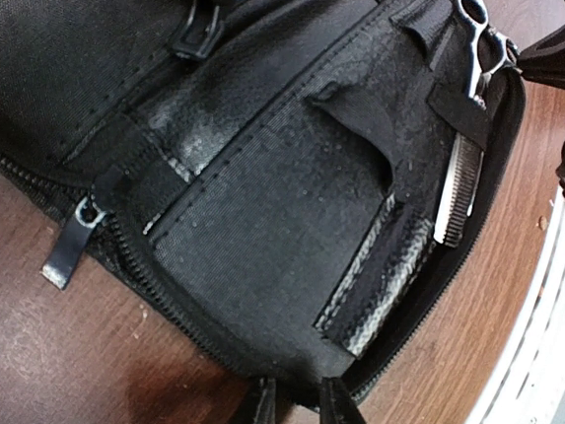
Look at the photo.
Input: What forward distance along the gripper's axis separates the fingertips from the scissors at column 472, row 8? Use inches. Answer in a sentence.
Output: For the fingertips to be even with the scissors at column 472, row 8, the arm must advance 5 inches.
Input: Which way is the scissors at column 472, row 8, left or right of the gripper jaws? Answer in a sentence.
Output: To line up with the scissors at column 472, row 8, the gripper must shift right.
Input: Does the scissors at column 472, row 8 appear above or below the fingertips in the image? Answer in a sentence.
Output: The scissors at column 472, row 8 appears above the fingertips in the image.
